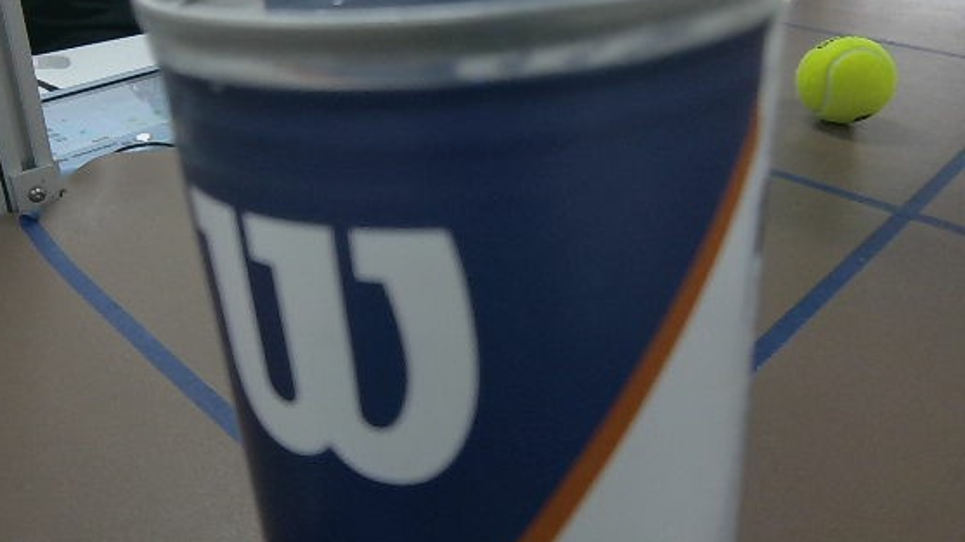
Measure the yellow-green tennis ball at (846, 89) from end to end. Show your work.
Actual size ≈ 6.3 cm
Edges: (846, 37), (846, 122)
Size in pixels = 122 - 37 = 85 px
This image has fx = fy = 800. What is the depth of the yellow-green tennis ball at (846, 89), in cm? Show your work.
Distance from the camera = focal length * actual size / size in pixels = 800 * 6.3 / 85 = 59.3 cm
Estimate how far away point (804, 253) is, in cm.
44.8
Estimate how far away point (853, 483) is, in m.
0.30
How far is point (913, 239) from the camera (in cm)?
46.2
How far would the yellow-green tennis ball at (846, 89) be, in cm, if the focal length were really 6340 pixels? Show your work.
Distance from the camera = focal length * actual size / size in pixels = 6340 * 6.3 / 85 = 469.9 cm
